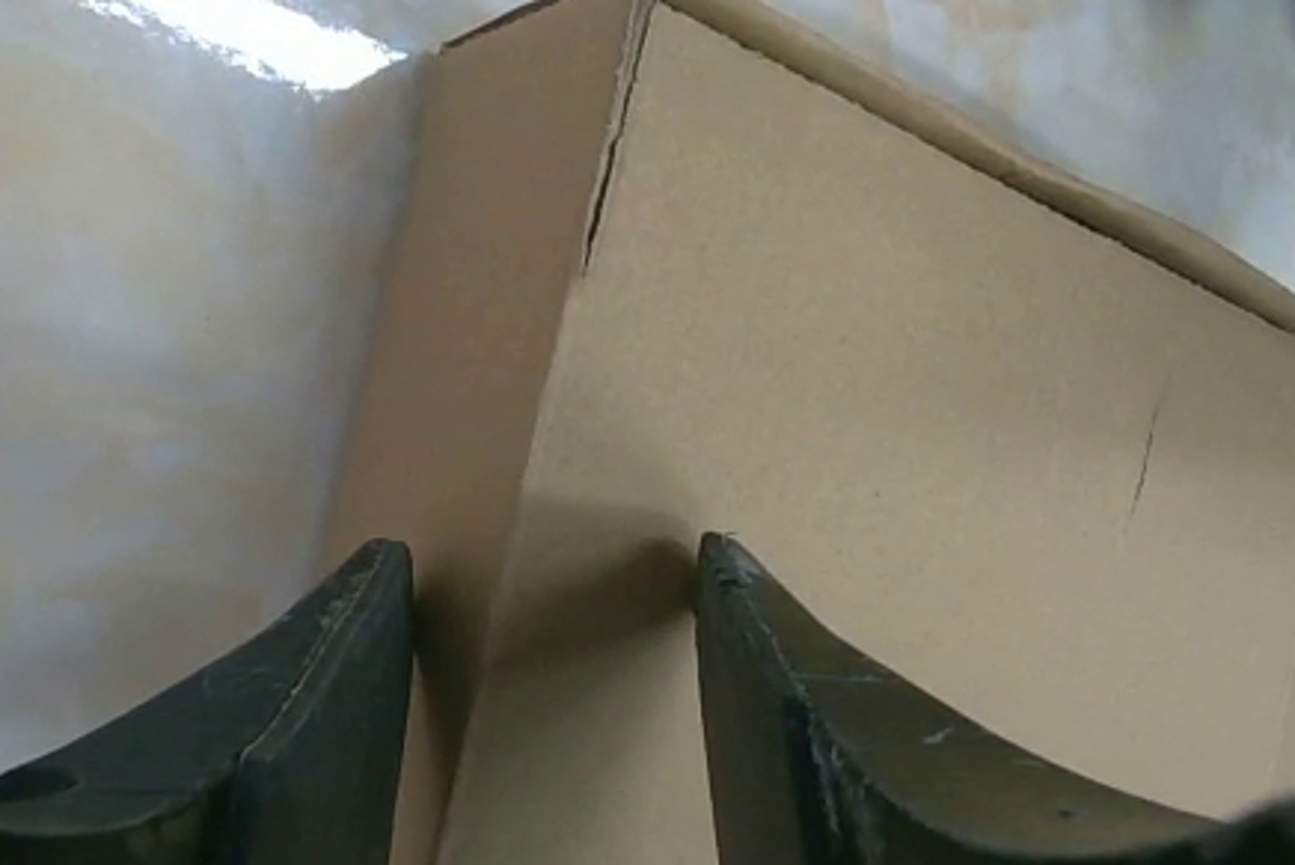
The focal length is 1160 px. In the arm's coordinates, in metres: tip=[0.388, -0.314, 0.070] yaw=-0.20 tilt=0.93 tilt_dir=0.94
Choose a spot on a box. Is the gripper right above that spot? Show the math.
Box: at (717, 283)
Spot straight below the gripper: (551, 570)
Gap right in the picture ≈ 0.022 m
Gap up in the picture ≈ 0.036 m
Picture right, in the arm's axes = (cos(yaw), sin(yaw)) = (cos(-0.20), sin(-0.20)) = (0.980, -0.199)
Picture up, in the arm's axes = (-sin(yaw), cos(yaw)) = (0.199, 0.980)
Move = gap right · picture right + gap up · picture up = 0.022 · (0.980, -0.199) + 0.036 · (0.199, 0.980) = (0.029, 0.031) m
Goal = tip + move = (0.388, -0.314) + (0.029, 0.031) = (0.417, -0.283) m
Distance to move = √(0.029² + 0.031²) = 0.042 m
Lined up (within 0.02 m)? 0.042 ≥ 0.02, so no
